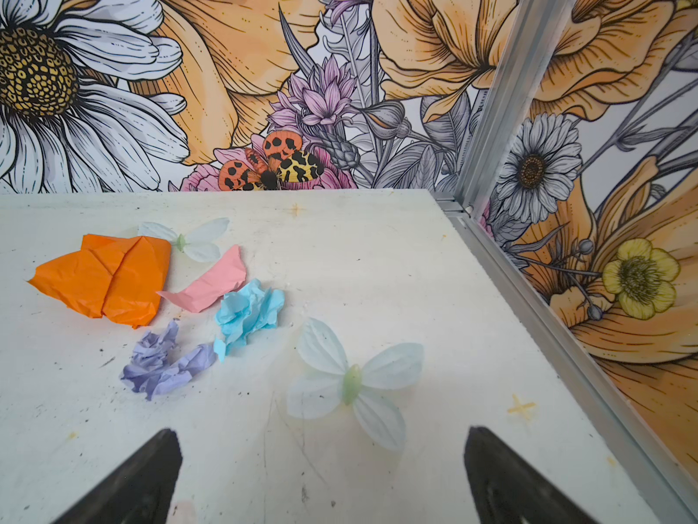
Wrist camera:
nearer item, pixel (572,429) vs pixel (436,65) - pixel (572,429)
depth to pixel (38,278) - 21.3 centimeters
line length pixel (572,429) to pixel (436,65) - 38.2 centimeters
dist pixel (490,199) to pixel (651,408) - 29.0 centimeters
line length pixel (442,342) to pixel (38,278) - 33.5 centimeters
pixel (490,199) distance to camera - 47.2 centimeters
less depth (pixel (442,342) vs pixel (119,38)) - pixel (442,342)
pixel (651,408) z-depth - 27.5 centimeters
